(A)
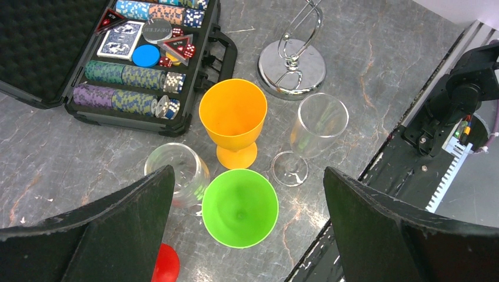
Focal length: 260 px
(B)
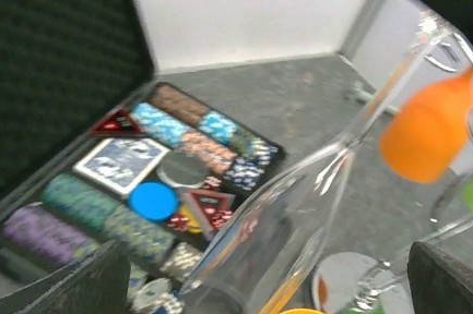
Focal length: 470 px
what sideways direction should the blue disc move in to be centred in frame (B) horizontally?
Right.
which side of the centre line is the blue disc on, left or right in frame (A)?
Left.
